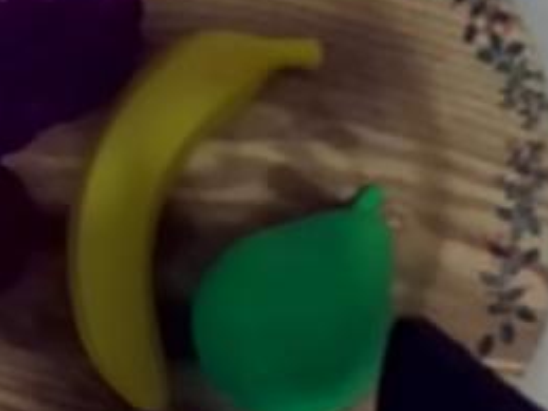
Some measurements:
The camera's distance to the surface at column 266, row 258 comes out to 10.2 inches.
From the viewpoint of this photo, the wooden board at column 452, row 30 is 11.9 inches away.
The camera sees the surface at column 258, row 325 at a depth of 10.0 inches.
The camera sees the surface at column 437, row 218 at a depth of 12.0 inches.
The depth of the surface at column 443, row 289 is 11.9 inches.
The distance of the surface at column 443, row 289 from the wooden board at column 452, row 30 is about 3.8 inches.
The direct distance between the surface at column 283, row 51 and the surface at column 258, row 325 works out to 4.0 inches.
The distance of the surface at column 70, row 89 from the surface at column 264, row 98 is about 3.0 inches.
